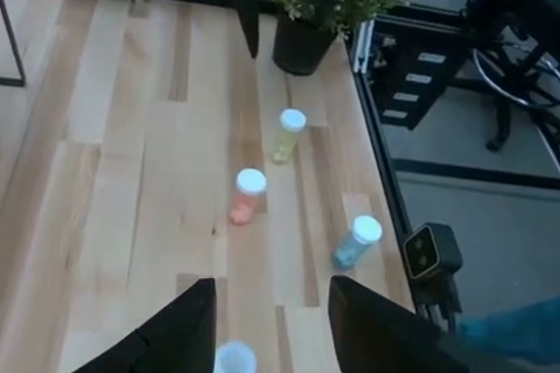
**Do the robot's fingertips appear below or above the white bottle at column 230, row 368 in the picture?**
The robot's fingertips appear above the white bottle at column 230, row 368 in the picture.

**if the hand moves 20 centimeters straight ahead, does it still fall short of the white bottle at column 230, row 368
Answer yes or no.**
no

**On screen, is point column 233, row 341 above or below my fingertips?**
Point column 233, row 341 appears below the fingertips in the picture.

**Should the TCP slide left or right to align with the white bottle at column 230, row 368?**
Pretty sure it's left.

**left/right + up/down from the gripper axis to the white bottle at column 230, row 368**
Move 1.3 centimeters left and 13.8 centimeters down.

